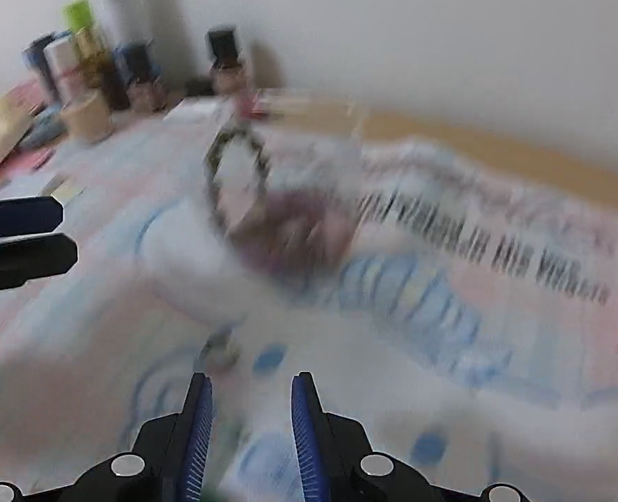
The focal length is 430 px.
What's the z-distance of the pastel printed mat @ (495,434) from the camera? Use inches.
Somewhere near 6.6 inches.
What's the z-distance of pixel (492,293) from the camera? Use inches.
Somewhere near 8.9 inches.
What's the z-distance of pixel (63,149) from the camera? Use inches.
Somewhere near 16.1 inches.
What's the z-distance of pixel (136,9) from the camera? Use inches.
Somewhere near 15.8 inches.
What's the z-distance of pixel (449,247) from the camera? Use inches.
Somewhere near 10.0 inches.
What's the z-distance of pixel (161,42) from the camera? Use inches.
Somewhere near 18.3 inches.
